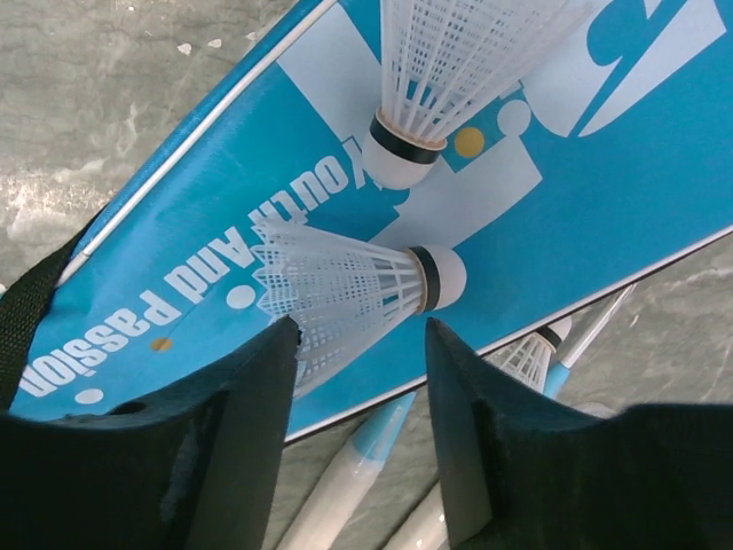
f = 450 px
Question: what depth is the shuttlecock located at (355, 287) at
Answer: approx. 156 millimetres

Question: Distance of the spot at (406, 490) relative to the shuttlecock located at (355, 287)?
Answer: approx. 195 millimetres

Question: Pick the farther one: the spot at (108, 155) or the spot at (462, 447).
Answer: the spot at (108, 155)

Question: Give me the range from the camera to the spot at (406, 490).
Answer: approx. 293 millimetres

